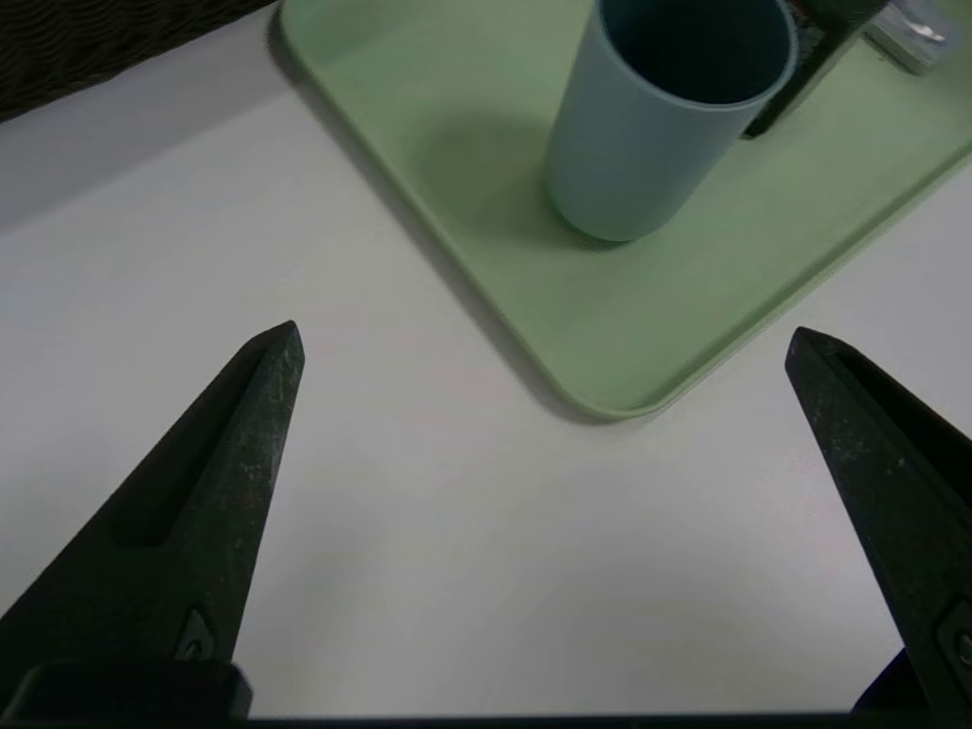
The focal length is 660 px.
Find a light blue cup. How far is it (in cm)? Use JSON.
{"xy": [683, 64], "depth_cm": 27.0}
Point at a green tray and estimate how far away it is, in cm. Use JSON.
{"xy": [440, 72], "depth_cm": 32.5}
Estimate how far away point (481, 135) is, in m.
0.317
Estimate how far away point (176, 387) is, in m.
0.261
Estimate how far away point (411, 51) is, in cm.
32.6
